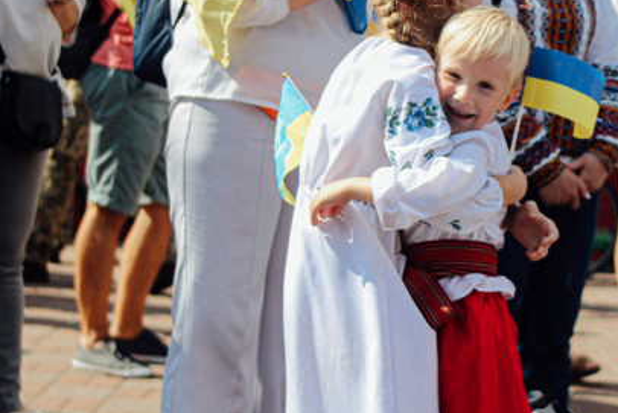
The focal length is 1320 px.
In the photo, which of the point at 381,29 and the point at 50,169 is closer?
the point at 381,29

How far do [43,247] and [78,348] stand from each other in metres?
1.96

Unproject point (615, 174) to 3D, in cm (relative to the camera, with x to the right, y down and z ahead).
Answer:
(205, -21, 874)

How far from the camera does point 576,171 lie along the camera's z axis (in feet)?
12.6

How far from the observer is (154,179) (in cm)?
570

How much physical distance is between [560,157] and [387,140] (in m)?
1.36

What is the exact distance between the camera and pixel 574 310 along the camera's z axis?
398 centimetres

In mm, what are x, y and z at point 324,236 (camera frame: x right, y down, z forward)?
(33, 63, 2740)

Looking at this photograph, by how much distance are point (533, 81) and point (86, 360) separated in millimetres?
3119

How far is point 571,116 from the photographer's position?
2930 millimetres

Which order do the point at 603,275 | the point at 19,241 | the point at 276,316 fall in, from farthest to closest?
the point at 603,275 > the point at 19,241 > the point at 276,316

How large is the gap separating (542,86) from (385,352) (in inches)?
28.7

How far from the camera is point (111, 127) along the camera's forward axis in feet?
18.1

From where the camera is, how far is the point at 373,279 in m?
2.68

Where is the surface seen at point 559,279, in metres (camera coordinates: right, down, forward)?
(0.75, 0.22, 3.93)

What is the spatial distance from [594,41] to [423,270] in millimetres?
1520

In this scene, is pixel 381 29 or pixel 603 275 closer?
pixel 381 29

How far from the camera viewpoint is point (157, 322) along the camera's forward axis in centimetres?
665

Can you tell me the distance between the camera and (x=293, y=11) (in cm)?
335

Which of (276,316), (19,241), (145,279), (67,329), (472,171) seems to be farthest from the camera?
(67,329)

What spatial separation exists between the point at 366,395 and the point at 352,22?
1188 millimetres

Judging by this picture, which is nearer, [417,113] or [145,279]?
[417,113]

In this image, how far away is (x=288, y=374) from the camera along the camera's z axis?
9.11 feet
